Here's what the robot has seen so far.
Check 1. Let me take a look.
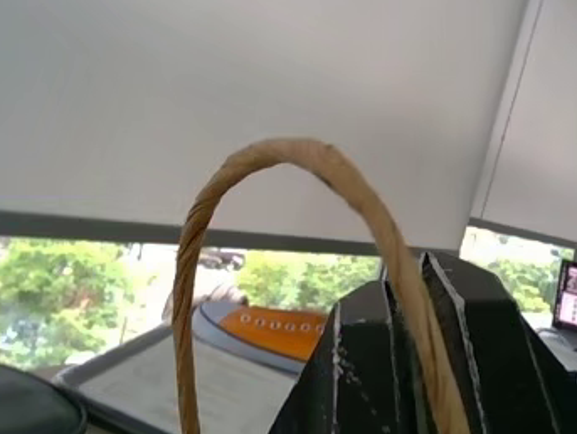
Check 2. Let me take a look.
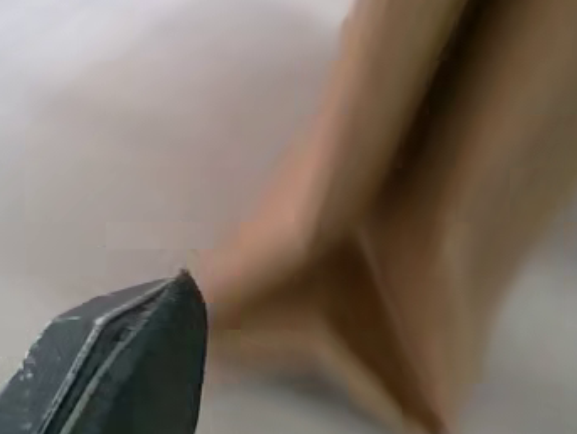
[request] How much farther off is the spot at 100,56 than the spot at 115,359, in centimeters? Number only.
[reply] 19.2
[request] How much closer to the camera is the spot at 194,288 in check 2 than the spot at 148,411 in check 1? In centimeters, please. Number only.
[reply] 42.7
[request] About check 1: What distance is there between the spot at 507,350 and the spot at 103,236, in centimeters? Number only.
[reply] 71.3
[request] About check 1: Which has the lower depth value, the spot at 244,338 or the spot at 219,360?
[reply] spot at 219,360
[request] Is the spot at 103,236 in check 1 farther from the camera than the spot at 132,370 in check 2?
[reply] yes
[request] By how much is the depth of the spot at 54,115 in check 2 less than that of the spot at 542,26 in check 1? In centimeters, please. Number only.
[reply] 108.7
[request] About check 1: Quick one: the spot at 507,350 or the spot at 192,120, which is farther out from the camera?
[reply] spot at 192,120
